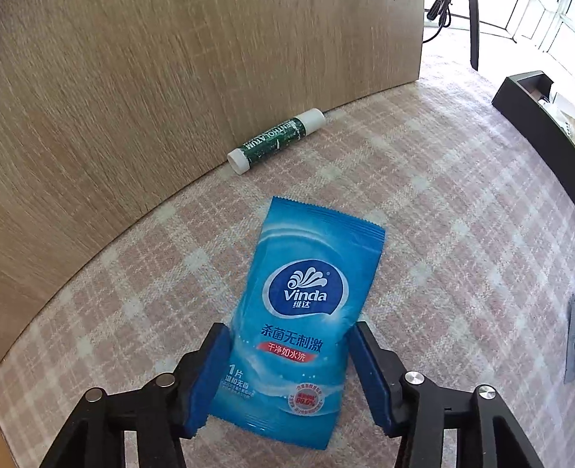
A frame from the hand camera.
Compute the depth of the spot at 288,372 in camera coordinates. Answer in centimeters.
9.9 centimeters
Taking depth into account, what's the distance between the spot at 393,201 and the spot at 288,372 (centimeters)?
11.4 centimeters
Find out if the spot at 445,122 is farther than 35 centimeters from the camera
No
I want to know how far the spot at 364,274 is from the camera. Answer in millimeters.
113 millimeters
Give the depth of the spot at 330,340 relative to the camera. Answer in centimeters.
10.3 centimeters
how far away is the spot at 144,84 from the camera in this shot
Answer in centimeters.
9.6 centimeters
